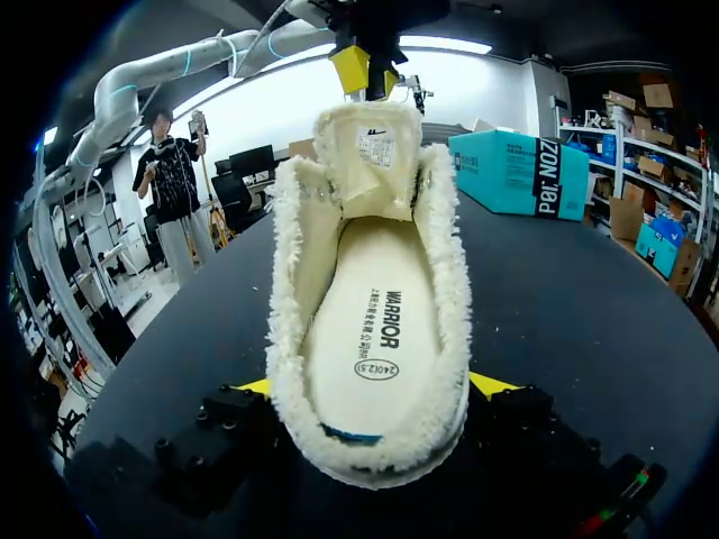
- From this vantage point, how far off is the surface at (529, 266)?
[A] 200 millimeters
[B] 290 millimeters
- A
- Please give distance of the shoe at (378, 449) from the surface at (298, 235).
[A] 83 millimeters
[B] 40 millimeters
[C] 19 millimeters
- A
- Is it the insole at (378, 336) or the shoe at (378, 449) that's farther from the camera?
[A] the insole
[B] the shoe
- A
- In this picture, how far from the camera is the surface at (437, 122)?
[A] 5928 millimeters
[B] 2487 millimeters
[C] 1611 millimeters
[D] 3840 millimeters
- B
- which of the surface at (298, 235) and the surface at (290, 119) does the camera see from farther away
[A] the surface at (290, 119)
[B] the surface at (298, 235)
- A
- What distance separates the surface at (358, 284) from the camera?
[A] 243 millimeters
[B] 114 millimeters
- B
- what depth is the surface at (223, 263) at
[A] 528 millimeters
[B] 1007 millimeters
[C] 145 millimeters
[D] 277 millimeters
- D
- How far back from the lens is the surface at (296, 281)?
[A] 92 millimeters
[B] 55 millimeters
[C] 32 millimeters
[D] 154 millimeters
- A
